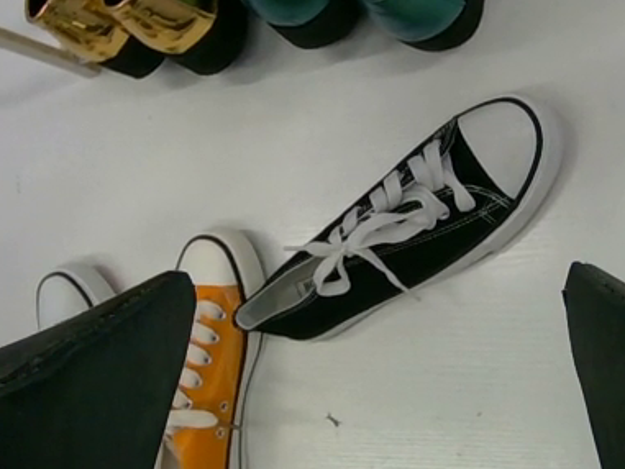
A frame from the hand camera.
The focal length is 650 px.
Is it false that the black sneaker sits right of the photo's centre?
No
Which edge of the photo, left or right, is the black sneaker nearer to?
Right
